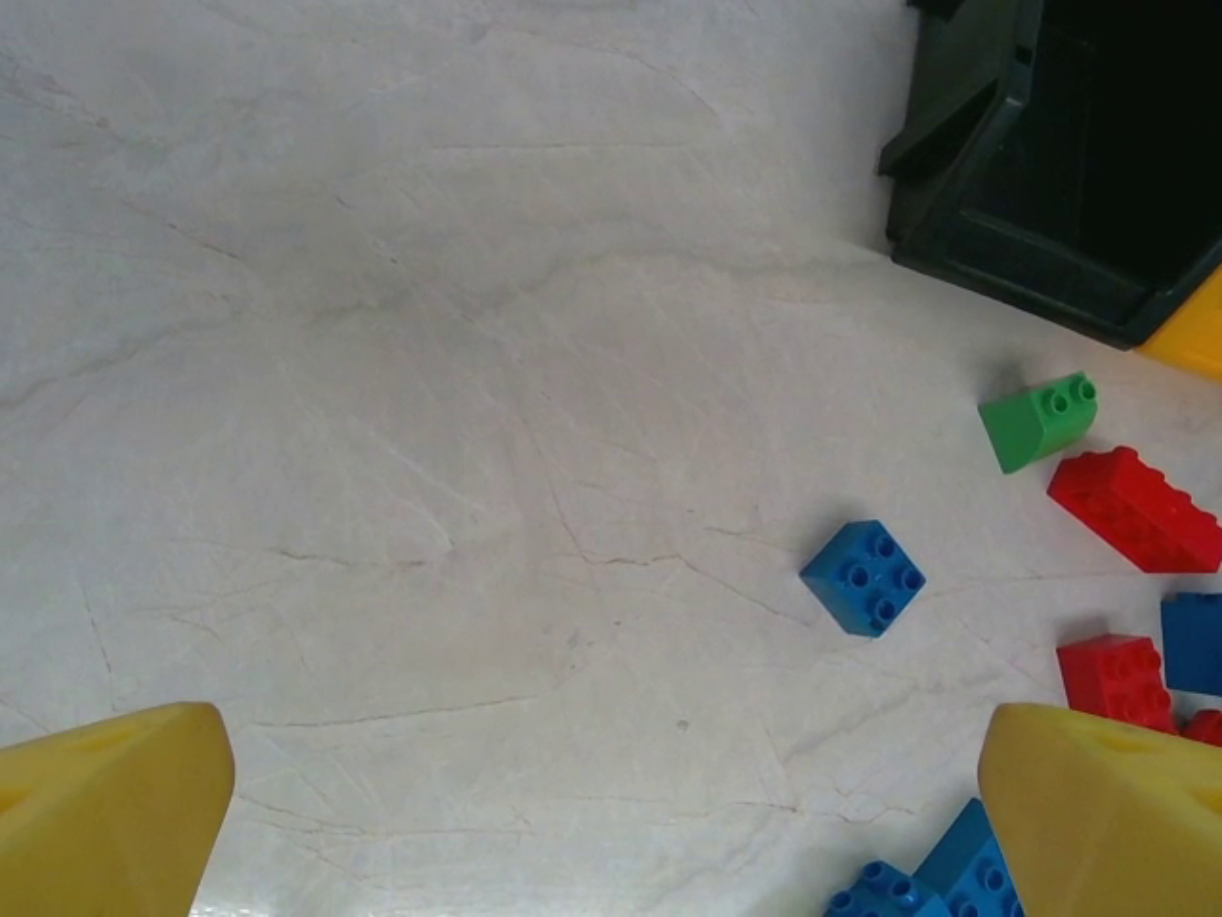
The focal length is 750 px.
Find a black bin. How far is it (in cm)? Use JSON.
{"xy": [1054, 161], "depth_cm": 35.5}
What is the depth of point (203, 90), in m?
0.255
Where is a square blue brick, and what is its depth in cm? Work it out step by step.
Pixel: (1190, 612)
Edge pixels: (1191, 593), (1191, 690)
Apparent size = 690 − 593 = 97 px
True size ≈ 4.3 cm
Distance from the camera = focal length × true size / apparent size = 750 × 4.3 / 97 = 33.2 cm
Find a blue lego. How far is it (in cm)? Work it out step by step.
Pixel: (863, 574)
Edge pixels: (828, 542), (898, 612)
Apparent size = √((898 − 828)² + (612 − 542)²) = 99 px
True size ≈ 3.6 cm
Distance from the camera = focal length × true size / apparent size = 750 × 3.6 / 99 = 27.3 cm
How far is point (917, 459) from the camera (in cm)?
31.3
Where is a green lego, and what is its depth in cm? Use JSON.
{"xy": [1033, 425], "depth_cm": 29.9}
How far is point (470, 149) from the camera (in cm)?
27.8
